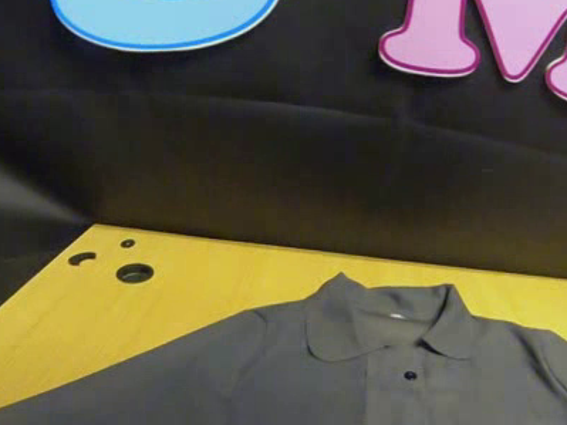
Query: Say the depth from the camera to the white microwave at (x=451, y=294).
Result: I don't see a white microwave.
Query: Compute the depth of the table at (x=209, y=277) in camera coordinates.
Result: around 62.0 centimeters
